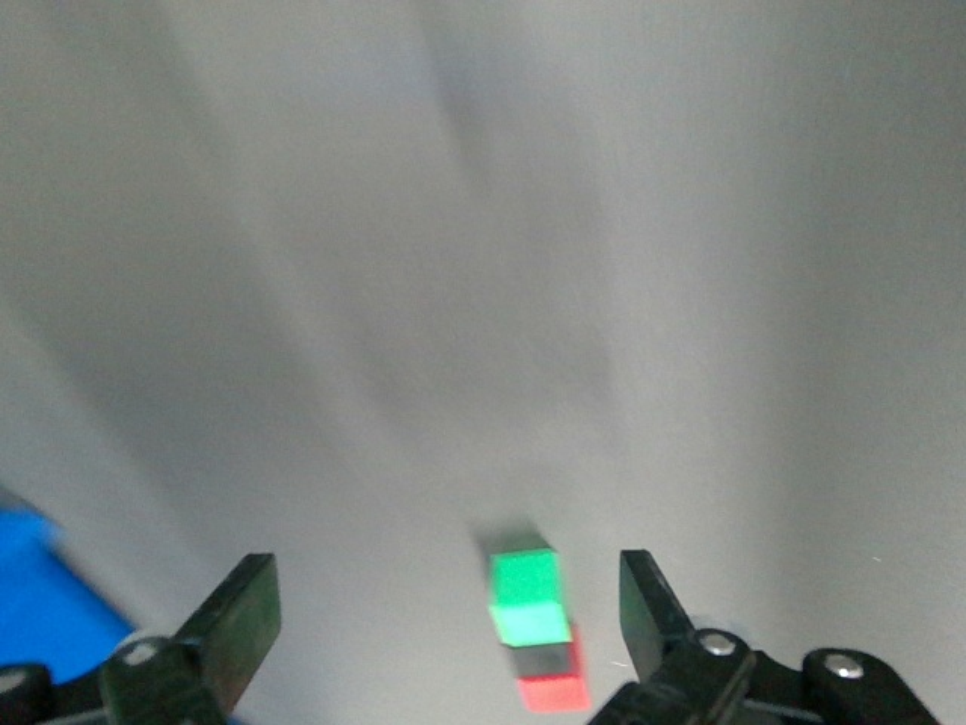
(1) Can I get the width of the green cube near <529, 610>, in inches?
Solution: Around 1.4 in across.
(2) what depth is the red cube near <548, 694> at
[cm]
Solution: About 37.4 cm.
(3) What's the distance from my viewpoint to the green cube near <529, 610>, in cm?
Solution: That's 29.9 cm.
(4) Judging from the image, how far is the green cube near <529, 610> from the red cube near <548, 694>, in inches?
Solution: Just about 4.5 in.
